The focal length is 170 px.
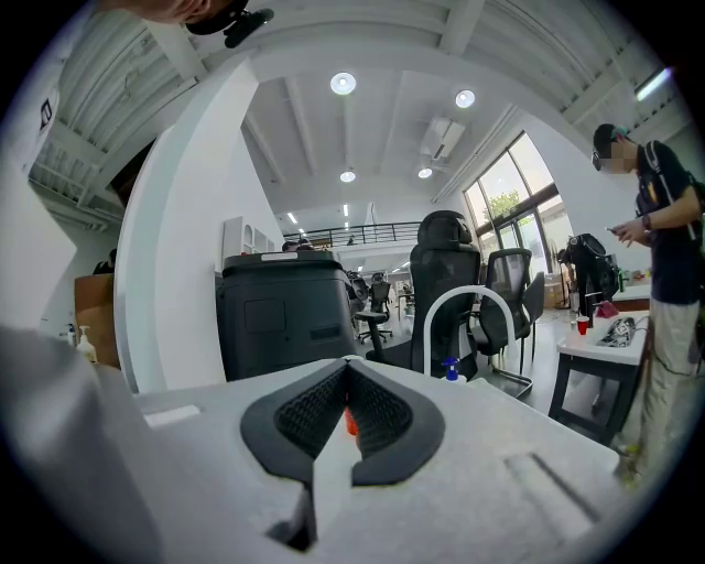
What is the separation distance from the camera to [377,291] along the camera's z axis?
9.580 ft

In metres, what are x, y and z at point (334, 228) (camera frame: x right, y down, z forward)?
(-0.586, -1.952, 6.017)

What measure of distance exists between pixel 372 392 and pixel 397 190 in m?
6.57

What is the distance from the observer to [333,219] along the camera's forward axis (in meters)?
5.94

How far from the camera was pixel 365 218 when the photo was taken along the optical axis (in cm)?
590.6

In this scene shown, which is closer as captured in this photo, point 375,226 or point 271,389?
point 271,389

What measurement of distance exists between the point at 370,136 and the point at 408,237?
3.45 metres

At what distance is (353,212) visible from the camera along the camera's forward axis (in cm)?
579.7

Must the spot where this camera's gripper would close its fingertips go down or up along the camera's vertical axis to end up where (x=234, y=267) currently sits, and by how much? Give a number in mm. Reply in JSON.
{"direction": "up", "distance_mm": 102}

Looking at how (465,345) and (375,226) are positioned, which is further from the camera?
(375,226)

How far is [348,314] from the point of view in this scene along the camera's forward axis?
69.7 centimetres

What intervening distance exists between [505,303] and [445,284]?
1.191 feet

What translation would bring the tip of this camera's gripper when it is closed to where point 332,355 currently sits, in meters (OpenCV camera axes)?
(-0.063, 0.235, 0.507)

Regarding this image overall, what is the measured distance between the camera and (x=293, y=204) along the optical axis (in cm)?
552.0

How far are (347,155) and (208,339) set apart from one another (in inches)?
225.88

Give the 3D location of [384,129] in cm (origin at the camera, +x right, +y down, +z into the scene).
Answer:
(95.5, -415.1, 358.0)

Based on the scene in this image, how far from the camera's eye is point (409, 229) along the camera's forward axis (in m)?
5.60

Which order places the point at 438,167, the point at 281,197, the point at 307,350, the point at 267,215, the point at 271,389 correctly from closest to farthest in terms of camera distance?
the point at 271,389 → the point at 307,350 → the point at 267,215 → the point at 438,167 → the point at 281,197

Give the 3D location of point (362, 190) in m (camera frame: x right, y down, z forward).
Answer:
(0.456, -3.227, 5.465)

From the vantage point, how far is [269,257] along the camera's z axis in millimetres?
540

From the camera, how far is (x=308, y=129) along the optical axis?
3622mm

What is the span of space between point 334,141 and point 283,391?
19.170ft

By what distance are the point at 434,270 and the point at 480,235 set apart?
18.278ft

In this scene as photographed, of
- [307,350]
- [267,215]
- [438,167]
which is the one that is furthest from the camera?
[438,167]

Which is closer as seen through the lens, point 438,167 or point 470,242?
point 470,242

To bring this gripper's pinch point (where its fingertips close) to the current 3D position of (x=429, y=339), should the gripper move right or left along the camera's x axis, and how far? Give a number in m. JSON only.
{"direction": "right", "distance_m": 0.191}

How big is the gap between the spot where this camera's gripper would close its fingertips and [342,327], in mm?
562
